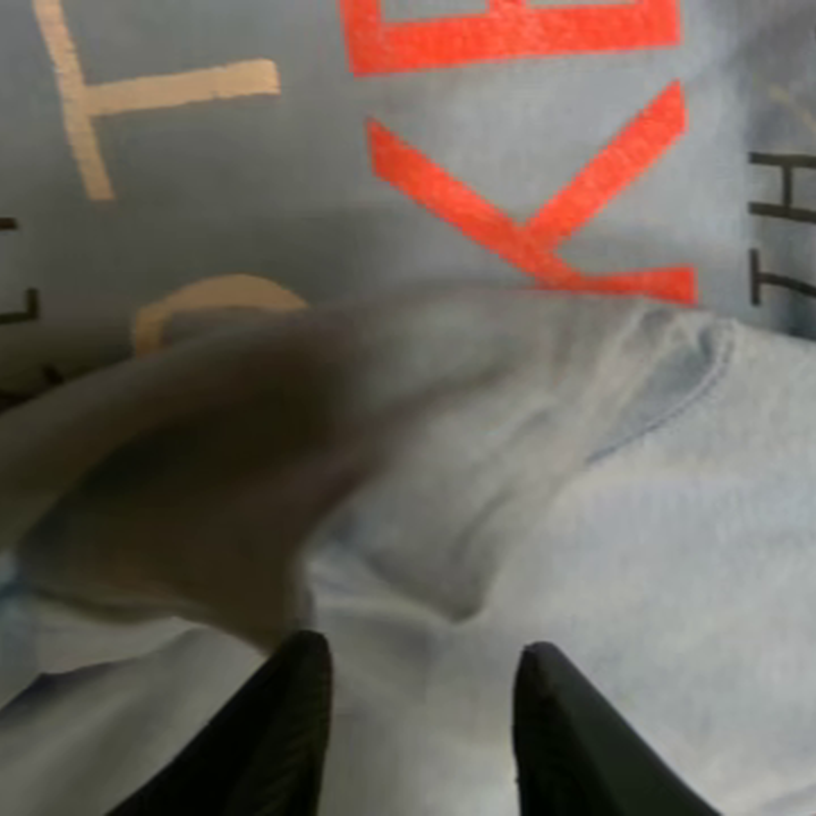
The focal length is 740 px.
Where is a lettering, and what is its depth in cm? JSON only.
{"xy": [384, 37], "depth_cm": 11.7}
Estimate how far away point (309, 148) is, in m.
0.119
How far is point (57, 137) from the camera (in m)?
0.112
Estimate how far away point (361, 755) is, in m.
0.150
